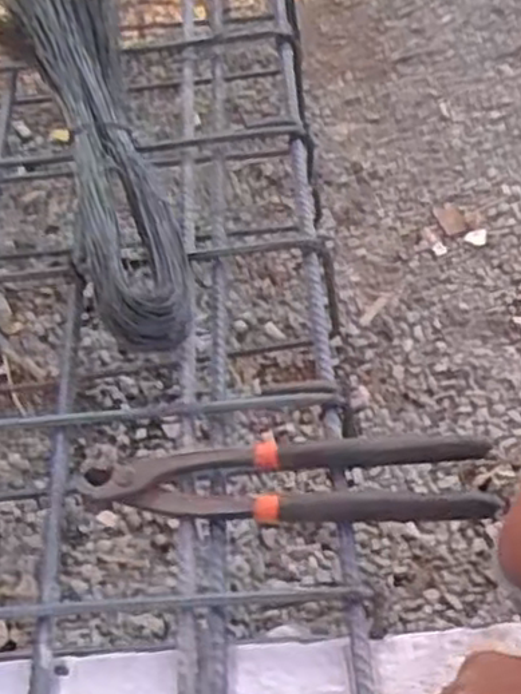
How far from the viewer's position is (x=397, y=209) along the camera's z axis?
902 mm

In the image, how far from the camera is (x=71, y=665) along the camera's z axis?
465 mm

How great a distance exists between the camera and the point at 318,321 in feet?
2.700

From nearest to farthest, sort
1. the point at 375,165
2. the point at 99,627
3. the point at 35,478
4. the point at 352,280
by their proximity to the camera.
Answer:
the point at 99,627 → the point at 35,478 → the point at 352,280 → the point at 375,165

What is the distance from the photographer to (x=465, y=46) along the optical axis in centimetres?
103.4

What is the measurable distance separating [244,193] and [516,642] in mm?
582

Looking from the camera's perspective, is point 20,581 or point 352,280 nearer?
point 20,581

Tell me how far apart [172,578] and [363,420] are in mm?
207

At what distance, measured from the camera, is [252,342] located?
0.825 m

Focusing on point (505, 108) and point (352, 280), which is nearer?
point (352, 280)

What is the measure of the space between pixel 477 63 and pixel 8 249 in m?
0.561

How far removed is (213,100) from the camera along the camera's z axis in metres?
0.988

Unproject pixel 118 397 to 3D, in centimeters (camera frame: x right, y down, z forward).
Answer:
(-12.7, 4.5, 79.7)

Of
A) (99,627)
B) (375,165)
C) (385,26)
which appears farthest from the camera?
(385,26)

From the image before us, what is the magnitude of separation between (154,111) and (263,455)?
62.4 cm

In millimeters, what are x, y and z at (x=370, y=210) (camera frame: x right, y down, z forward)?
(111, -138, 901)

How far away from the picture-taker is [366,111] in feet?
3.240

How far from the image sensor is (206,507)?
49.1cm

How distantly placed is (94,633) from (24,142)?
55.1 centimetres

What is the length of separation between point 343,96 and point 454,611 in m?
0.589

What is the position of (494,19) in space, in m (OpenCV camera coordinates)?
(0.280, -0.392, 1.059)

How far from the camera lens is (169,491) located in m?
0.502

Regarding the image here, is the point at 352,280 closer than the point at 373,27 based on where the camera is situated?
Yes
